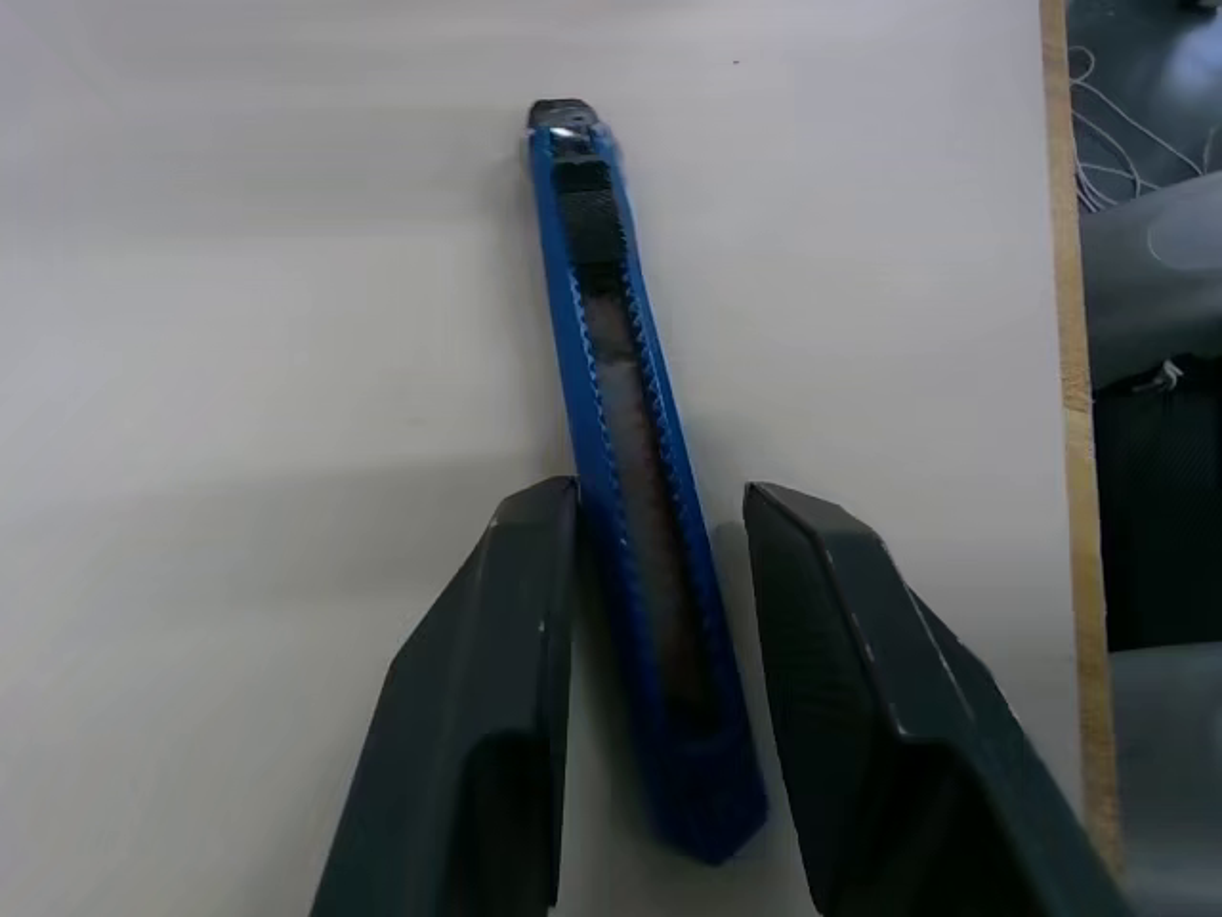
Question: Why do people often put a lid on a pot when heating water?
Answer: A lid keeps heat in, so the water boils sooner.

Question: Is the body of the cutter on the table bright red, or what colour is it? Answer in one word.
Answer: Blue

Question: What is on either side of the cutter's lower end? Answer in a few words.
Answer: The dark gripper fingers

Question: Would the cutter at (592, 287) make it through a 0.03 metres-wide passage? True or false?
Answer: true

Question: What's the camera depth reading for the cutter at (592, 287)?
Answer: 0.108 metres

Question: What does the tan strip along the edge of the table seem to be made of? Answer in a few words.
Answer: Wood or plywood

